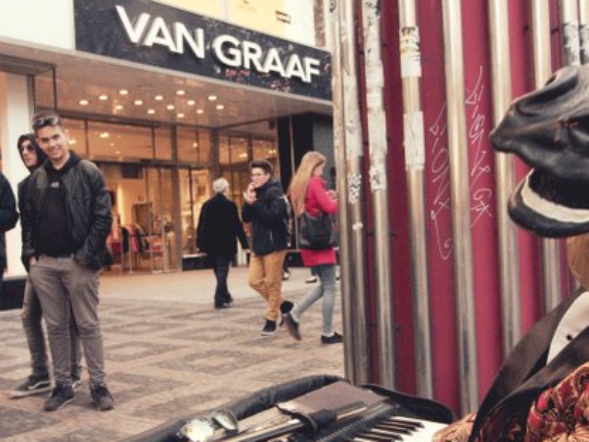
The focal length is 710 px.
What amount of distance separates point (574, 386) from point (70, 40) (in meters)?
11.4

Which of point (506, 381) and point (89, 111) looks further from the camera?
point (89, 111)

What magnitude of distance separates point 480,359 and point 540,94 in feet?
8.13

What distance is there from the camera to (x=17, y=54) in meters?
11.2

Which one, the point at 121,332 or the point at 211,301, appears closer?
the point at 121,332

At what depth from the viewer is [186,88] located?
14967mm

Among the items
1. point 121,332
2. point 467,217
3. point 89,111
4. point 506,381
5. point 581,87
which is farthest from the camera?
point 89,111

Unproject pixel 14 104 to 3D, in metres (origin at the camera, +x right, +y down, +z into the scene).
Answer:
(-4.74, -1.97, 11.80)

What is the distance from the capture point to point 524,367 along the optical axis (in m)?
1.44

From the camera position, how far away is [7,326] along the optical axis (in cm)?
985

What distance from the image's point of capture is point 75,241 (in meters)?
5.12

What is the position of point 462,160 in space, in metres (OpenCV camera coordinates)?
(0.75, -0.27, 3.22)

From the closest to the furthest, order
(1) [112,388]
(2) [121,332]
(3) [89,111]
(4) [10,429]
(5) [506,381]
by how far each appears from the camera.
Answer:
(5) [506,381] → (4) [10,429] → (1) [112,388] → (2) [121,332] → (3) [89,111]

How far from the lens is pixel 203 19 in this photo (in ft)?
45.9

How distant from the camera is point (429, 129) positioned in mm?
3353

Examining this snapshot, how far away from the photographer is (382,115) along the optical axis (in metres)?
3.43

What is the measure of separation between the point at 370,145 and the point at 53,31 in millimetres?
9152

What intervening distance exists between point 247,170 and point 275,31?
215 inches

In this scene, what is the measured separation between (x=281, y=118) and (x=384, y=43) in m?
15.4

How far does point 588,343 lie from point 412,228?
6.89 ft

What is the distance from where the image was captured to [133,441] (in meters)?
1.62

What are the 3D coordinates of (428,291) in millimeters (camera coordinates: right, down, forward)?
(624, 331, 3338)

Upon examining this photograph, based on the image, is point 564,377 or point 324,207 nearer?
point 564,377
